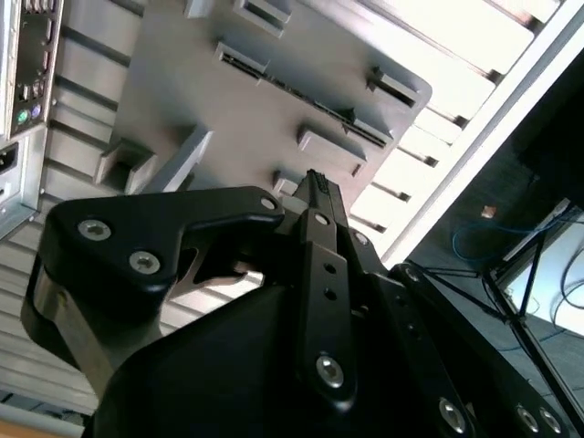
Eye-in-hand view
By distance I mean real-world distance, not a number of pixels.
The segment joining pixel (490, 278) and pixel (483, 138) has a length of 111.5 cm.
The segment joining pixel (506, 101) and pixel (233, 290) has a length of 31.7 cm.
The segment joining pixel (478, 303) and pixel (298, 43) has a length of 113.0 cm.
Depth comparison of pixel (478, 303) and pixel (298, 43): the farther is pixel (478, 303).
From where the picture was taken, pixel (490, 278) is about 123.9 cm away.
